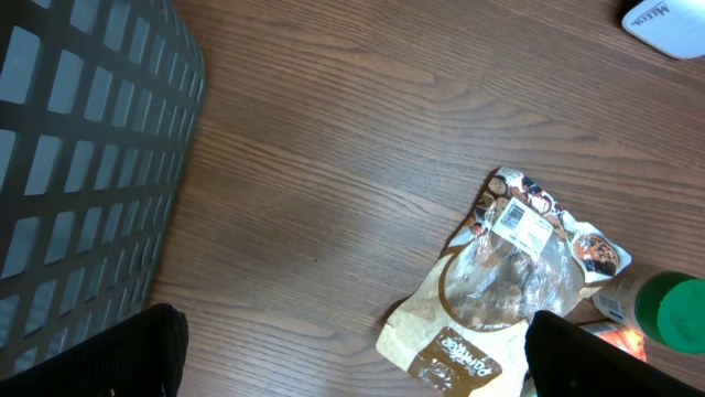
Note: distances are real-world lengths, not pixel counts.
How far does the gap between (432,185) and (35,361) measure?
12.83 inches

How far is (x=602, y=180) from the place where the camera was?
0.379 metres

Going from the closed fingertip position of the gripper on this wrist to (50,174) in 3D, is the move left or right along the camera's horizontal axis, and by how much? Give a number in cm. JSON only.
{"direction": "left", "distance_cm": 13.8}

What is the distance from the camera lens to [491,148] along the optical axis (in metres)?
0.372

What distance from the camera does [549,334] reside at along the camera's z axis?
0.284ft

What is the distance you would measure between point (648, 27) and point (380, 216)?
326mm

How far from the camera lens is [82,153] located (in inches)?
7.11

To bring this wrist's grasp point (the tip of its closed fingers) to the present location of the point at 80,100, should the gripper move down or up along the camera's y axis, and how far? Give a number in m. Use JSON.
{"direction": "up", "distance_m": 0.081}

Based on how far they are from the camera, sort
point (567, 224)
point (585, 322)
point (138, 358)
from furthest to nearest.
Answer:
point (585, 322), point (567, 224), point (138, 358)

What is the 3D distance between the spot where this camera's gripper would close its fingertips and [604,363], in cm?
5.6

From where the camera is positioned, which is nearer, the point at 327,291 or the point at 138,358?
the point at 138,358

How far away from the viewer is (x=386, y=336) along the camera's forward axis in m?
0.359

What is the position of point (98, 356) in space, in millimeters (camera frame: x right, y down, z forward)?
(-48, 30, 67)

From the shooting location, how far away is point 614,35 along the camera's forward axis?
1.220 feet

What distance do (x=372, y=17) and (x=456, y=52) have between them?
9.3 centimetres

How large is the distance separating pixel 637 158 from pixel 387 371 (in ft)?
1.154

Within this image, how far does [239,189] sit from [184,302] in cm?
13.1

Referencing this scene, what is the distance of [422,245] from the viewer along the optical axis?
374 millimetres

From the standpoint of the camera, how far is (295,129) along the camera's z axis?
1.190 ft

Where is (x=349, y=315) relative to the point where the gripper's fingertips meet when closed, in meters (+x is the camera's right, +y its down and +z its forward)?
(-0.004, 0.088, 0.280)

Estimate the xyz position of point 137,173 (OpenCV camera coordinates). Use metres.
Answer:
(-0.153, -0.018, 0.250)

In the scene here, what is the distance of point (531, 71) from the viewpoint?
0.370m

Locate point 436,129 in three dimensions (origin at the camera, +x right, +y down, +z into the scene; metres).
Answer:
(0.085, -0.072, 0.369)

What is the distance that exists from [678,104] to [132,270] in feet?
1.838

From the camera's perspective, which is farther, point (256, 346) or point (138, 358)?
point (256, 346)

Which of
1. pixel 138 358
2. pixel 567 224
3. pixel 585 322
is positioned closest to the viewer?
pixel 138 358
